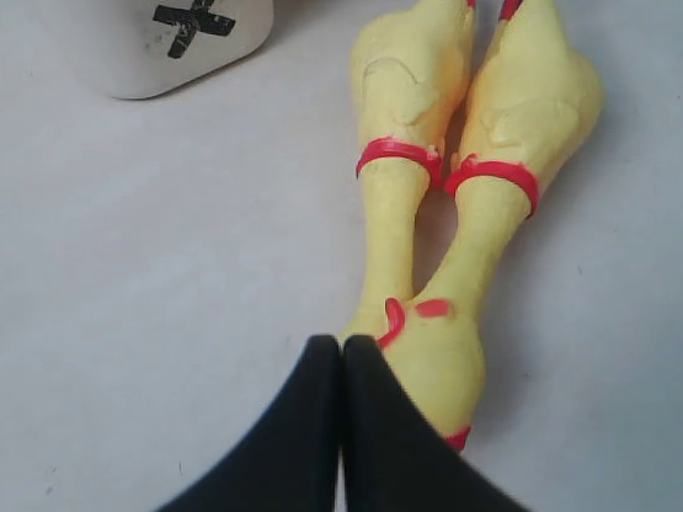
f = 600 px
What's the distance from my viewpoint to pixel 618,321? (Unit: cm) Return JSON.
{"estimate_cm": 35}
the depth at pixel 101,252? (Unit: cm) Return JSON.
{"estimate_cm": 37}
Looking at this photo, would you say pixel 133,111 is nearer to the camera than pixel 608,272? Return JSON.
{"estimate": false}
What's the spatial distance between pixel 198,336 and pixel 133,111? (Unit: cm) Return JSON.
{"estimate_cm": 19}
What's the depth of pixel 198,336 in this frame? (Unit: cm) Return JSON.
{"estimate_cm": 34}
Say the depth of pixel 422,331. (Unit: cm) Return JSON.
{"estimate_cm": 28}
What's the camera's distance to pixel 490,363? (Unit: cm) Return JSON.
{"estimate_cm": 33}
